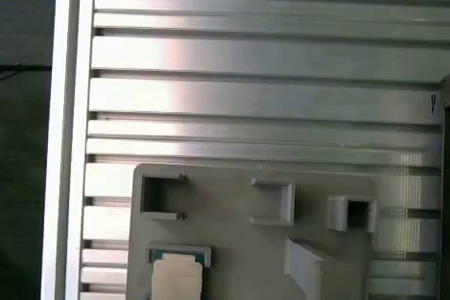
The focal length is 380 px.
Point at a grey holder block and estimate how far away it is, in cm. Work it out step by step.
Location: (348, 213)
Opposite edges: (327, 213), (376, 214)
Apparent span = √((376 - 327)² + (214 - 213)²) = 49 px
Real span ≈ 4.2 cm
Depth = focal length · real span / apparent span = 380 · 4.2 / 49 = 32.6 cm
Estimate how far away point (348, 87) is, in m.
0.354
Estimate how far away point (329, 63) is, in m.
0.354
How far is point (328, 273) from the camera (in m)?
0.204
